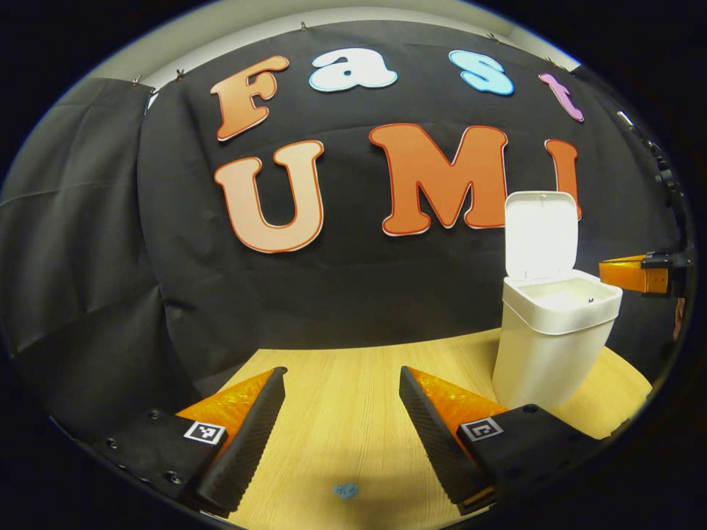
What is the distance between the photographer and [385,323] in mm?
599

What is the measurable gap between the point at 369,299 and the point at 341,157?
1.292ft

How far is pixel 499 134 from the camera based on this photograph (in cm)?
39.7

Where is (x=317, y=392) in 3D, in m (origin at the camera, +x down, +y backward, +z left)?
(0.307, -0.428, 0.073)

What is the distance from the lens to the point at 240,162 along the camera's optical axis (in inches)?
20.21

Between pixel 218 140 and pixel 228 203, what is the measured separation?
226 mm

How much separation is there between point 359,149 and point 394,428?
62.5 cm

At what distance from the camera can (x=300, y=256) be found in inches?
22.46

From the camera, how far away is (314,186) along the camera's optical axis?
0.506 meters

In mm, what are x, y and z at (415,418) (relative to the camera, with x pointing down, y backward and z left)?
(90, -96, -34)

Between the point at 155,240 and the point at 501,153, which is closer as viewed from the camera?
the point at 501,153

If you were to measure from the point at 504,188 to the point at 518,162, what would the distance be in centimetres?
9.1

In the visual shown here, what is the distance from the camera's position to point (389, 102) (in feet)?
1.369

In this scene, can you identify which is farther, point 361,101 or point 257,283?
point 257,283

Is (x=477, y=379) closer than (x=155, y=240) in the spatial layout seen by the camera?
Yes

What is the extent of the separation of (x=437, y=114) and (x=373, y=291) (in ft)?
1.688

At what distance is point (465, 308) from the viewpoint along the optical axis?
1.841ft

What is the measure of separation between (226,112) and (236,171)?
232mm

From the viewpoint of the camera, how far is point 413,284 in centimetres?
55.6

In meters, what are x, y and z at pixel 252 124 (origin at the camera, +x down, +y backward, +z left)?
(-0.420, -0.475, 0.256)

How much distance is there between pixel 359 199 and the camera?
1.673 ft
